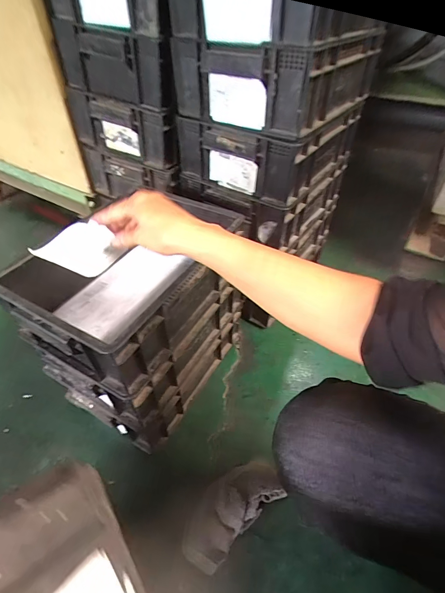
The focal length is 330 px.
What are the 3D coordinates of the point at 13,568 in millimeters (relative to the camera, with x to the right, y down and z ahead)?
(-133, 173, 210)

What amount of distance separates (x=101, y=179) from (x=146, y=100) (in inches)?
10.03

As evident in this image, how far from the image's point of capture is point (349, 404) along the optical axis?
0.983 feet

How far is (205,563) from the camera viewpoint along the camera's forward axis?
48.6 cm

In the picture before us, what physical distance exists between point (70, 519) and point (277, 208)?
1.706 feet

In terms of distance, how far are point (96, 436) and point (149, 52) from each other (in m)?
0.696

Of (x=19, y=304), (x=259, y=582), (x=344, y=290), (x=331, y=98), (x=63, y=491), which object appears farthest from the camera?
(x=331, y=98)

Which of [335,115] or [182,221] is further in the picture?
[335,115]

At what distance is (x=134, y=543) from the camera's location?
0.509m

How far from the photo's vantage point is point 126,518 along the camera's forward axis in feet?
1.767

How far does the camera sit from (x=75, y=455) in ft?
2.030

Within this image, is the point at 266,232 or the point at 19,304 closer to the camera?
the point at 19,304

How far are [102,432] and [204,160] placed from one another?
55.9 centimetres

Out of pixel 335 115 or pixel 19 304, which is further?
pixel 335 115

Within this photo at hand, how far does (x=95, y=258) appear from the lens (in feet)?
1.316

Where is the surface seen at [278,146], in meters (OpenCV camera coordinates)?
(0.090, -0.239, 0.525)

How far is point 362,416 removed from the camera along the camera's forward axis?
0.284 metres

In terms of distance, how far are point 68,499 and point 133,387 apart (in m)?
0.213

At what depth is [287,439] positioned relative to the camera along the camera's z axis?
0.943 feet

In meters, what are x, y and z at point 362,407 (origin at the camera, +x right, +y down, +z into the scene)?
(0.127, 0.100, 0.299)

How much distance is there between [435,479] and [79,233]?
416 millimetres

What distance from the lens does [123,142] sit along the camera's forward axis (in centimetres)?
70.3

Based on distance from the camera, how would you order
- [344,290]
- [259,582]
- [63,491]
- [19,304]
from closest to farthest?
[63,491], [344,290], [19,304], [259,582]
